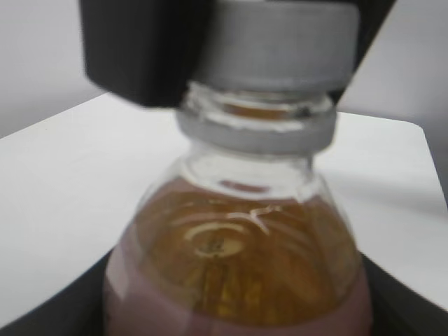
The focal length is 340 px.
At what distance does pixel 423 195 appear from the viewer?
0.386m

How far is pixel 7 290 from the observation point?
246 millimetres

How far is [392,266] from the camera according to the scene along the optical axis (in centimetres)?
28.7

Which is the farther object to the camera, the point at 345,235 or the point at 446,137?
the point at 446,137

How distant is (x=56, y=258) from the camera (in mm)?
275

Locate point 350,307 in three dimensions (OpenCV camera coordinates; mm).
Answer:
(34, 40, 93)

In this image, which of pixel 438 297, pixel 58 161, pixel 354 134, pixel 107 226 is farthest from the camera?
pixel 354 134

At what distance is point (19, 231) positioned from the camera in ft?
0.985

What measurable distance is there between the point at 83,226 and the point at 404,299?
28.8 centimetres

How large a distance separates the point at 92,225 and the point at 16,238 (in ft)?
0.195

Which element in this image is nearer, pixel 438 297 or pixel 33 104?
pixel 438 297

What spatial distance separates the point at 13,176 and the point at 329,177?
1.177 feet

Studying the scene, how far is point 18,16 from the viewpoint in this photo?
1.760ft

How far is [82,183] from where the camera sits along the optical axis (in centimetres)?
37.5

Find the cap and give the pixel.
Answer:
(280, 45)

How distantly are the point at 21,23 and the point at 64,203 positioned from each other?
1.188 ft

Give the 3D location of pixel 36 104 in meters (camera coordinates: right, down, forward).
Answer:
(-0.322, -0.090, 0.598)

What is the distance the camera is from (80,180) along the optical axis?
380 millimetres
